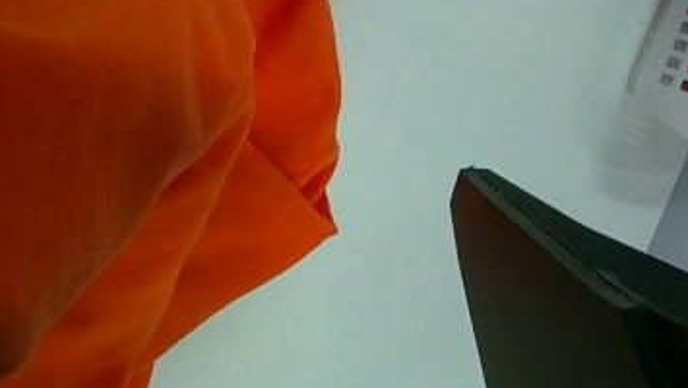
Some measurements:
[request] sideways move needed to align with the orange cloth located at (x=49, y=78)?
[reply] From here, 2 cm to the left.
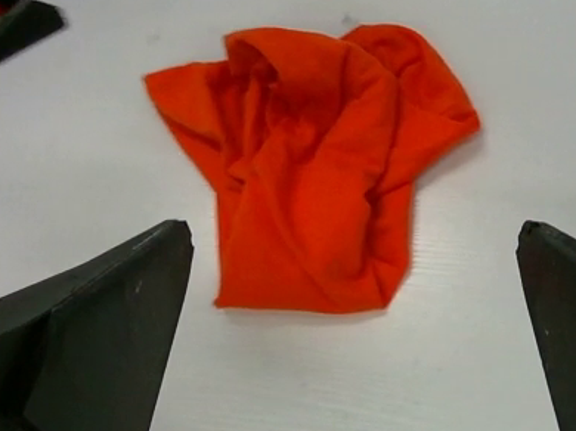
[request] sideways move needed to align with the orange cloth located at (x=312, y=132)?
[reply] From here, 3 cm to the left.
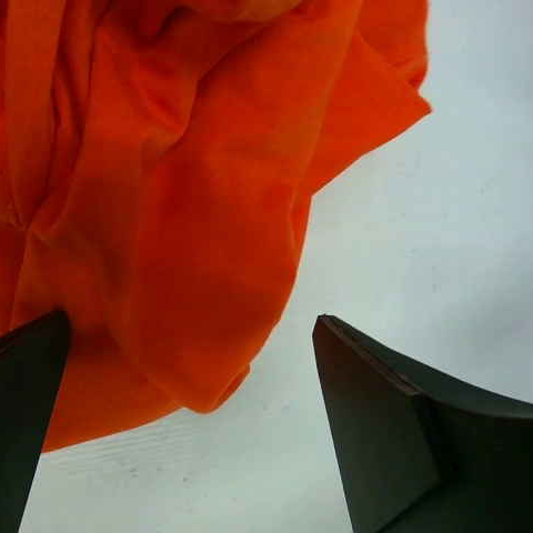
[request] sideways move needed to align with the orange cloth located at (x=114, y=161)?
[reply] From here, 2 cm to the left.
